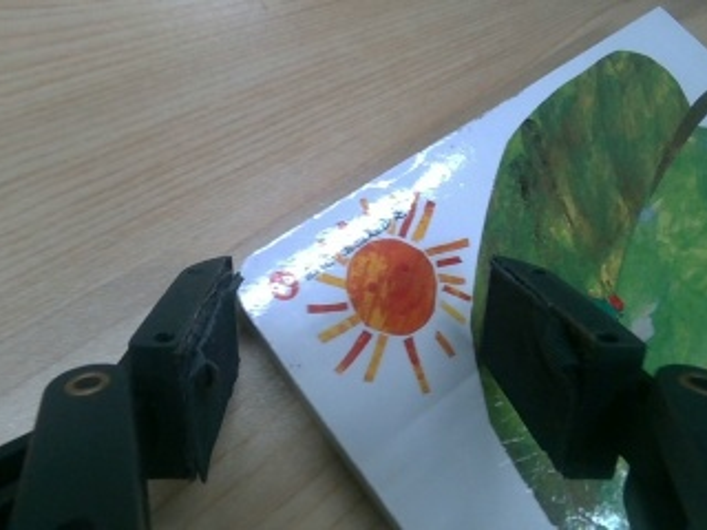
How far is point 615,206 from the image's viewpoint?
0.128 meters

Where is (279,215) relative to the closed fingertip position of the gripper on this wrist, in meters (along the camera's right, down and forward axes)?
(-0.019, -0.021, 0.011)

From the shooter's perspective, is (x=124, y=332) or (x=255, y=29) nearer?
(x=124, y=332)

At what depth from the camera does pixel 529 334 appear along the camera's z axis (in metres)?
0.084

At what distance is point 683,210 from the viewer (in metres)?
0.135

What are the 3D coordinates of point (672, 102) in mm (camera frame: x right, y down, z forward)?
(100, -51, 160)

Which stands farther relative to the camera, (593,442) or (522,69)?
(522,69)

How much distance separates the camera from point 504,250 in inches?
4.35

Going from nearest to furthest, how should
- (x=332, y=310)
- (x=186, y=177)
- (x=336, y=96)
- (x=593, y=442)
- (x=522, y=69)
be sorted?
(x=593, y=442) → (x=332, y=310) → (x=186, y=177) → (x=336, y=96) → (x=522, y=69)

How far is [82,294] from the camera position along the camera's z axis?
0.103 m

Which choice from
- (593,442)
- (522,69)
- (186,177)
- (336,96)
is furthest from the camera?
(522,69)

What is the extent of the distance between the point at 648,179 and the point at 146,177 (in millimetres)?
134

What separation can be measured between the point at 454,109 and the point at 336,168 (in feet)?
0.158

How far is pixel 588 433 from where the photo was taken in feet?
0.236

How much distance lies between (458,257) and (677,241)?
0.204 ft

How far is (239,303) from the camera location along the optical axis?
0.309 feet

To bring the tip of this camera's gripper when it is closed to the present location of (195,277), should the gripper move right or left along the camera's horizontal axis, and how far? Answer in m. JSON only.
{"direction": "left", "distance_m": 0.028}

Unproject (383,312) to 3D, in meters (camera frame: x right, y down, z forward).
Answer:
(0.006, 0.010, 0.098)

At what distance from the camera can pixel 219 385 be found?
8.0cm

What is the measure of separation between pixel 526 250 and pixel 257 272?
0.061 metres

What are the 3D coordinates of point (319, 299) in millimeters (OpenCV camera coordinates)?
(-7, 7, 96)

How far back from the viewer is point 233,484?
3.90 inches

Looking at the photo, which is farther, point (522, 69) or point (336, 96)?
point (522, 69)

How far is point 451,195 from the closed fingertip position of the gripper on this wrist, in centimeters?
3.4

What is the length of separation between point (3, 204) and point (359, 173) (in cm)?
9.0

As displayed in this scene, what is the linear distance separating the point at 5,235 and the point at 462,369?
105 mm

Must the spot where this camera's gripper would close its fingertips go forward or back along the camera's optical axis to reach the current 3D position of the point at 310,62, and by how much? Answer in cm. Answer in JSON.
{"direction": "forward", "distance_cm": 3.4}
